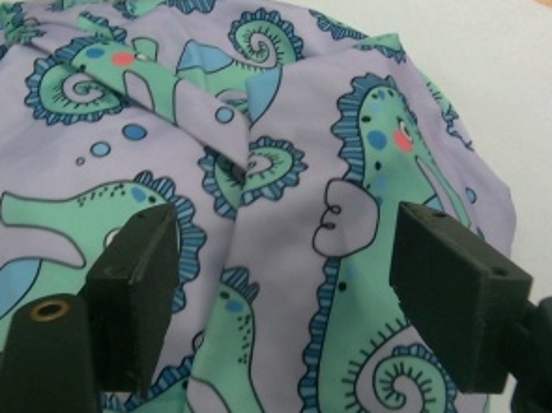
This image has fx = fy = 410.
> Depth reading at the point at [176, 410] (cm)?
The depth is 11.2 cm.
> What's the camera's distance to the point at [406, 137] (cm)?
Maybe 13.5 cm.
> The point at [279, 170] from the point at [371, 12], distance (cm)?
Straight line: 20.6 cm.
